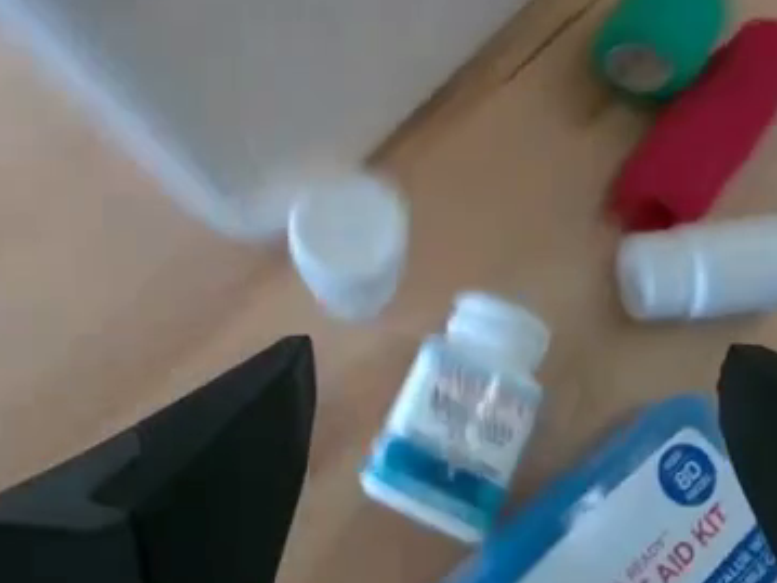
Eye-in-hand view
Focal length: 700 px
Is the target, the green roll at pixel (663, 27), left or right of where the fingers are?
right
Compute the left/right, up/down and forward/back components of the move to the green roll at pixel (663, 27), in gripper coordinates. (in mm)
right 79, up 41, forward 219
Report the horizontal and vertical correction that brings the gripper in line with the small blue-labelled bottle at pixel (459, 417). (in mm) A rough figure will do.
left 8, down 88
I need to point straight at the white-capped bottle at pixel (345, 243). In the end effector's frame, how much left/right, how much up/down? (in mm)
left 47, down 24
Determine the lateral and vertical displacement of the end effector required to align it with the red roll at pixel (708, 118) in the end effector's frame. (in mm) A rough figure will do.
right 100, up 3
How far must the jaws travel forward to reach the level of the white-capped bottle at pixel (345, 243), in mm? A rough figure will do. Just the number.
123
